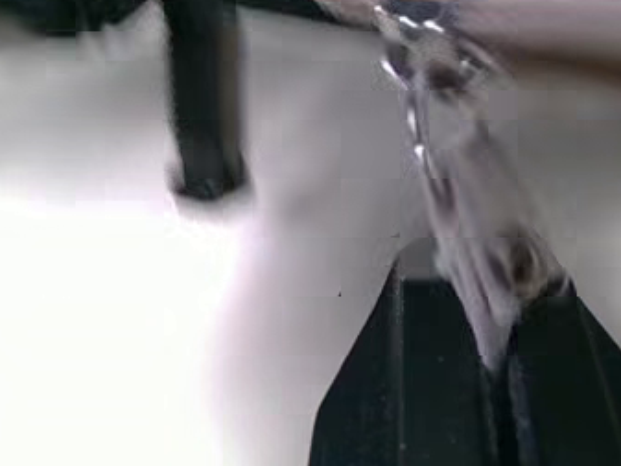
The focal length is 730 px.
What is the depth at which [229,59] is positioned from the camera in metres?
0.12

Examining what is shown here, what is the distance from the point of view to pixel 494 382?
0.06 metres

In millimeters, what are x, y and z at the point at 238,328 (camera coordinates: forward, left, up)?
(130, 12, -17)

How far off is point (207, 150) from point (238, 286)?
2.5cm

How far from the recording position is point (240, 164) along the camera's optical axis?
13.3 cm

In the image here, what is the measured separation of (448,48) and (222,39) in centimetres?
6.2

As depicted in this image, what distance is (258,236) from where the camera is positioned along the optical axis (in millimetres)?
140

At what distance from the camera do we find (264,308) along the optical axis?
130mm

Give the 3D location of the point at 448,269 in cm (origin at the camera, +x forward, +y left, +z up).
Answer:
(7.0, -1.4, -0.4)

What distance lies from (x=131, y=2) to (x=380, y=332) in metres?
0.07

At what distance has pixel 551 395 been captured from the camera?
0.06m

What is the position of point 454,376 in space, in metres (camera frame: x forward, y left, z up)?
(0.063, -0.013, -0.012)

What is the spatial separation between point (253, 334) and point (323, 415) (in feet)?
0.22

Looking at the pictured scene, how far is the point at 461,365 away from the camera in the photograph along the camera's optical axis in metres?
0.06

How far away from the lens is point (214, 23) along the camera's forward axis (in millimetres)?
115

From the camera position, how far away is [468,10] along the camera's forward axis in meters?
0.06
